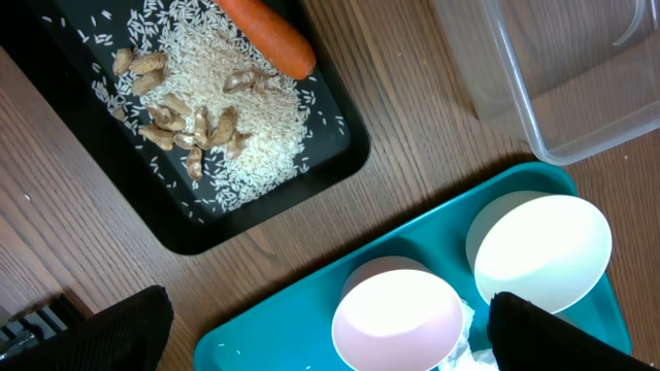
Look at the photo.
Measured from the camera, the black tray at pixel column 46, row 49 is 24 cm away.
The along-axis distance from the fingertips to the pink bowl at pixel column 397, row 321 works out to 18 cm.
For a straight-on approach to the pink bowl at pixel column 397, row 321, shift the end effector 7 cm to the right and 21 cm down.
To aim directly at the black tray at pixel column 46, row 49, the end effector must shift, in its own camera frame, up.
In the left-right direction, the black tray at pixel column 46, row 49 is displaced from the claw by 21 cm to the left.
